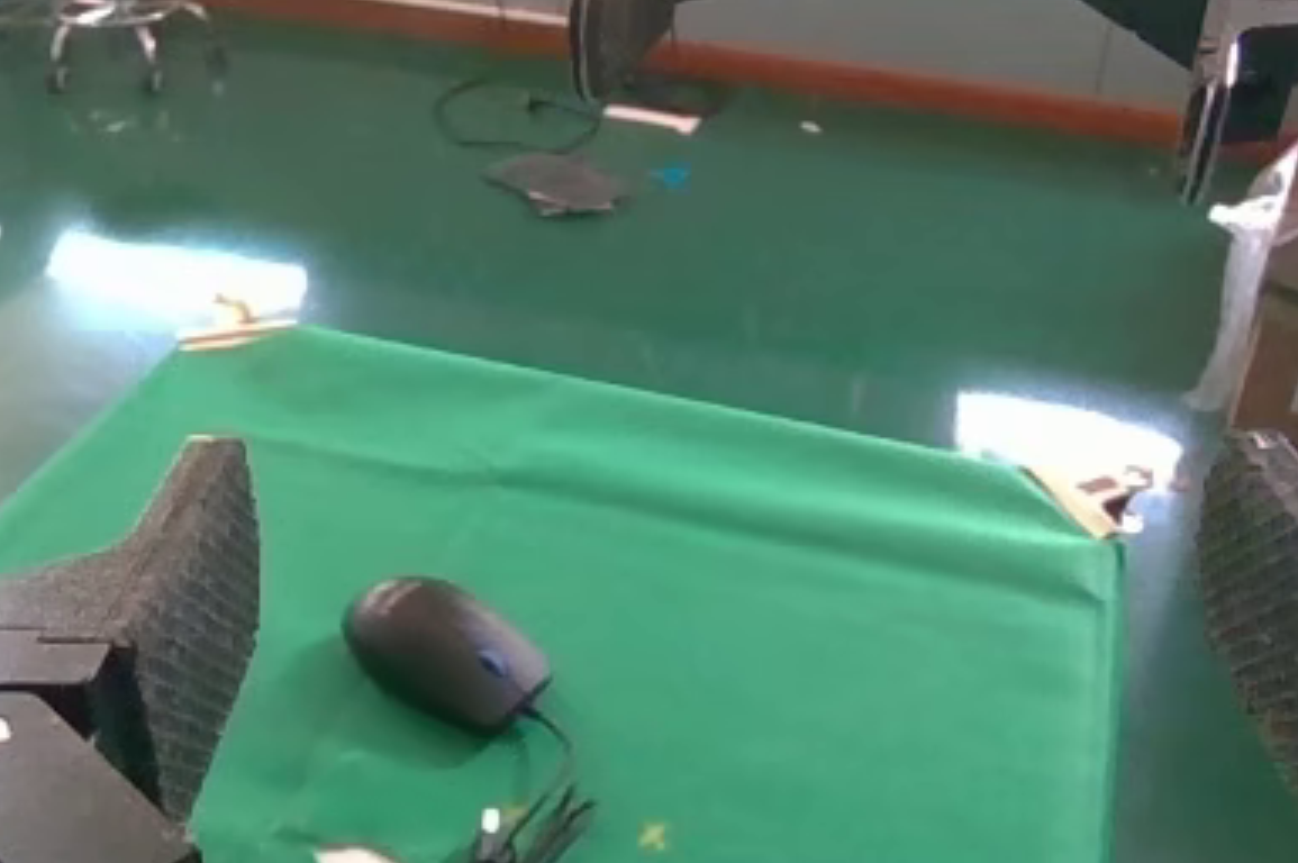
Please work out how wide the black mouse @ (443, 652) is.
5.6 centimeters

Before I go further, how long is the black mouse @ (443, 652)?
9.1 centimeters

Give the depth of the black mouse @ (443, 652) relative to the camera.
65.7 centimeters

